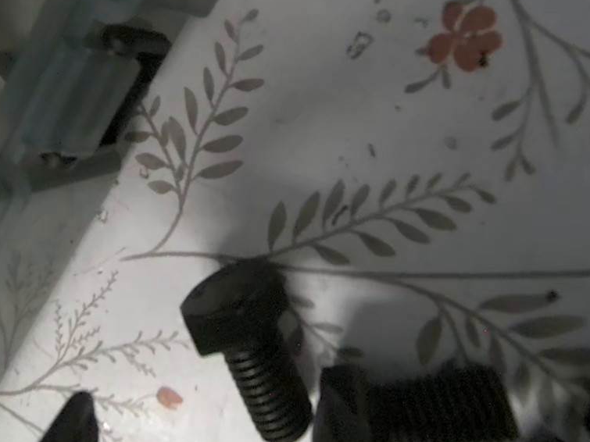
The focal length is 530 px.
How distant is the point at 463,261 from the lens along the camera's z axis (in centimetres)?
11.8

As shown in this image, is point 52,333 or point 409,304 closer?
point 409,304

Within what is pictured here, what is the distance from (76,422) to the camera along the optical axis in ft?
0.272

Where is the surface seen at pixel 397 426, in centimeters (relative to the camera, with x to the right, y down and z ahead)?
(1.8, 3.6, 11.5)

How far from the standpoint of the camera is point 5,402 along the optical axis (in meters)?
0.156

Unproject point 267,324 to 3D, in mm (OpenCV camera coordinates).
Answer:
(-7, 19, 114)

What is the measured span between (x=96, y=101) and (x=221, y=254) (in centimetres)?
5.3

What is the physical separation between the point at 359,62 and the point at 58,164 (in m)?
0.065

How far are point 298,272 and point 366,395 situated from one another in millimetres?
27

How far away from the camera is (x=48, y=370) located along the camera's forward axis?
149mm

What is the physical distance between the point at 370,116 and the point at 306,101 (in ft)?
0.046

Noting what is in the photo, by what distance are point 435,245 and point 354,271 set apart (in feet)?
0.058

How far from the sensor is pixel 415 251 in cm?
11.9

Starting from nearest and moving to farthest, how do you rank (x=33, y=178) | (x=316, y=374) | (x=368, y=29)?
(x=33, y=178), (x=368, y=29), (x=316, y=374)

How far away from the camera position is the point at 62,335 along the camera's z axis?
0.146 meters

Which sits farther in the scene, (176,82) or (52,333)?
(52,333)

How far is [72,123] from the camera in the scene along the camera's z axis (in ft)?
0.281

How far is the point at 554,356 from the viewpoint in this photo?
0.118 m

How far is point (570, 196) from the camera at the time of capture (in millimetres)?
110

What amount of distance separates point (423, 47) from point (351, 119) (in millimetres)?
20

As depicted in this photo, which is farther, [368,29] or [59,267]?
[59,267]

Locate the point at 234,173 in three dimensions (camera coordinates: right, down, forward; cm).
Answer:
(-1.5, -1.1, 12.4)

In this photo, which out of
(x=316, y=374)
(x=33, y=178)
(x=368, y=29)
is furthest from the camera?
(x=316, y=374)
